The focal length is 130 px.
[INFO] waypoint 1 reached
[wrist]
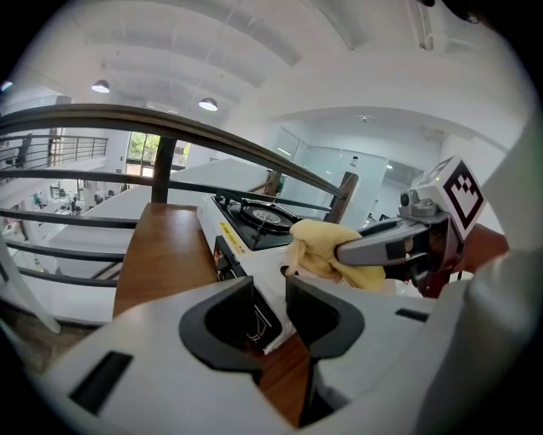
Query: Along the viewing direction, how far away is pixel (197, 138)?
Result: 0.376m
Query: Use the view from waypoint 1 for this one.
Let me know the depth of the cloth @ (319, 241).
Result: 0.144m
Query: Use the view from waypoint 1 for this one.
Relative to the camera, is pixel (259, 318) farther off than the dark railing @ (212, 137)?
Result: Nope
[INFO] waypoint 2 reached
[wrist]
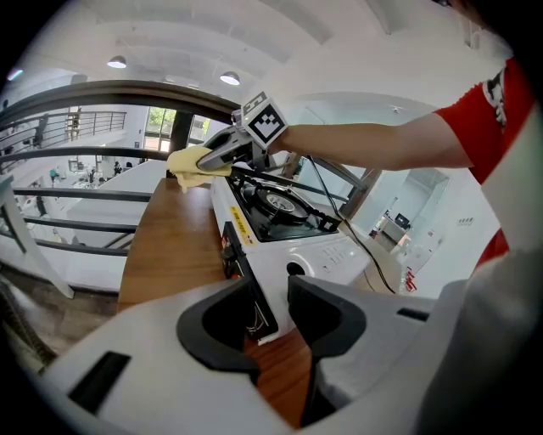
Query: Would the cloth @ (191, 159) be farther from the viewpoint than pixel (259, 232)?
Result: Yep
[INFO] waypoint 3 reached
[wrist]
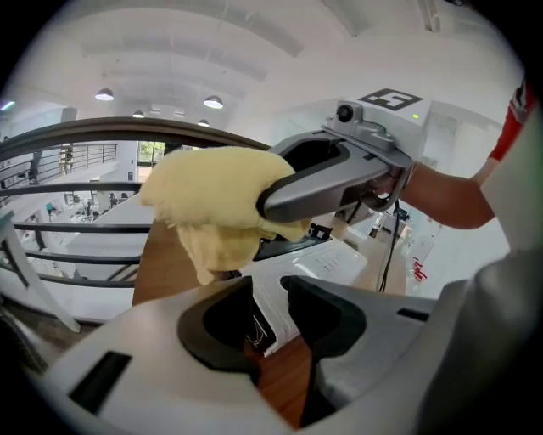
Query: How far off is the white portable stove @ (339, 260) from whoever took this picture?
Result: 0.213m
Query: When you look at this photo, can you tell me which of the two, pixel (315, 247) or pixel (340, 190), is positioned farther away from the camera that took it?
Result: Pixel (315, 247)
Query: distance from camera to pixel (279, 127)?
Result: 3.064m
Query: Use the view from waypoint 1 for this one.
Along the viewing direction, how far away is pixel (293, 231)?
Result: 0.166m
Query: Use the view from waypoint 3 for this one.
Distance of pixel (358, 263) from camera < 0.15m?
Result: Nope
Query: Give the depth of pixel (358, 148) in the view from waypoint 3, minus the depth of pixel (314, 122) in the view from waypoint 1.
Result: -3.349m
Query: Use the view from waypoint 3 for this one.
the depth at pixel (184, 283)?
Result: 0.171m
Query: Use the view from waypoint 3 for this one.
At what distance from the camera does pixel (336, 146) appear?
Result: 0.115m
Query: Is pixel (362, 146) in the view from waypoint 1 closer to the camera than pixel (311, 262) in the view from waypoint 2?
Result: Nope
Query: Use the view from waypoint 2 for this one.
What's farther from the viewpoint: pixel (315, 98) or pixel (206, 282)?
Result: Pixel (315, 98)
